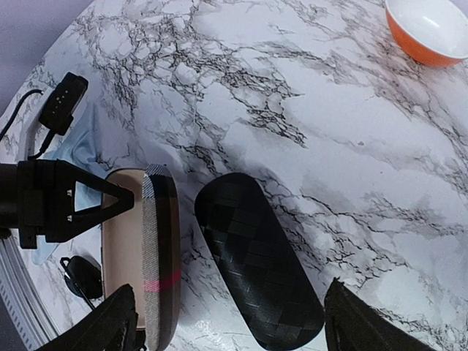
[request] What's the depth to the brown case near (161, 256)? Answer in centimetres.
[reply] 16.5
[request] By how much, and which way, is the brown case near (161, 256) off to the side of the gripper? Answer in centimetres. Positive means left.
[reply] +4.7
